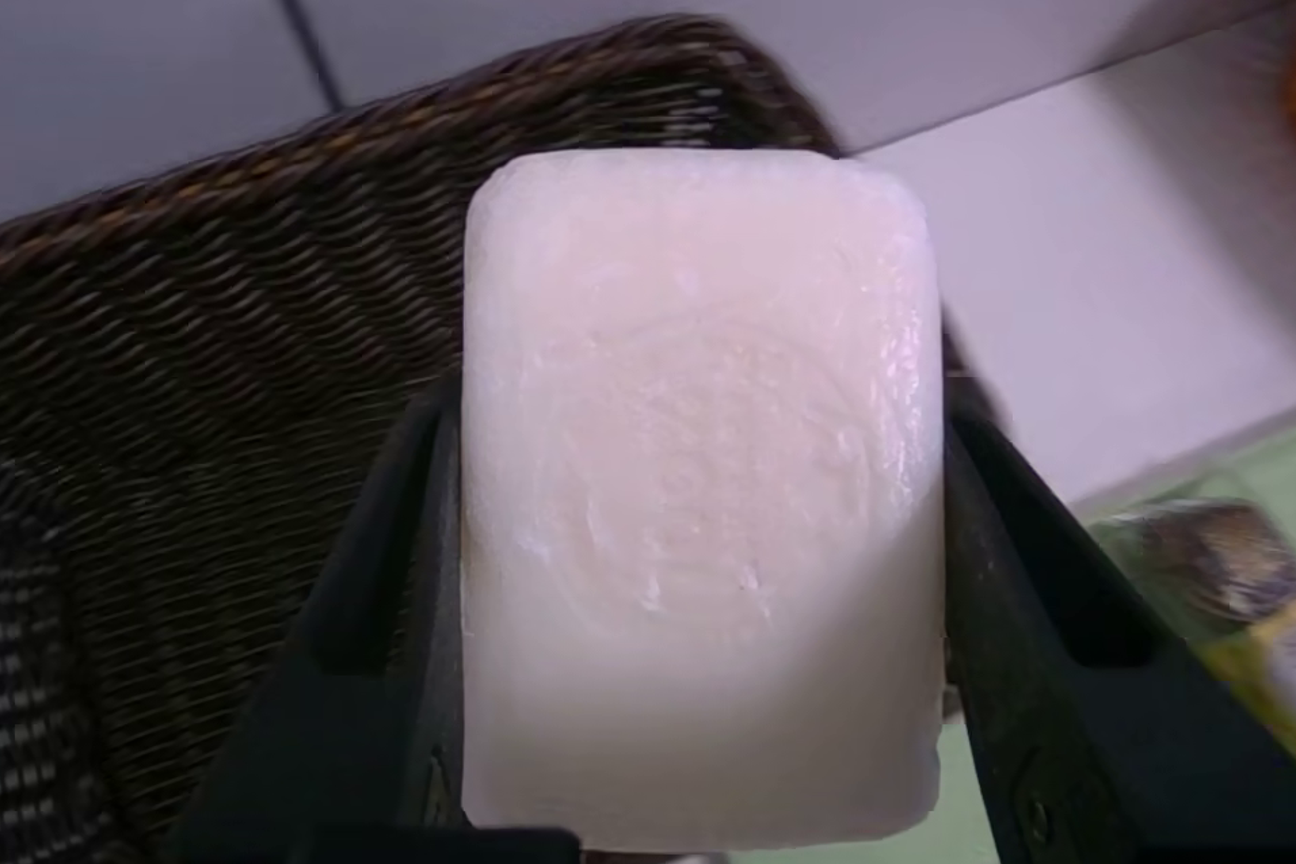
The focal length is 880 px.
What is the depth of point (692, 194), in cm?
11.5
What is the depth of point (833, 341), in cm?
11.2
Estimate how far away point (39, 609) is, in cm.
27.6
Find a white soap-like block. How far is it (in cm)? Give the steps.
Pixel: (704, 419)
Edge pixels: (702, 151), (702, 849)
Size in the image = 849 − 151 = 698 px
Actual size ≈ 9.0 cm
Depth = focal length × actual size ÷ size in the image = 880 × 9.0 ÷ 698 = 11.3 cm
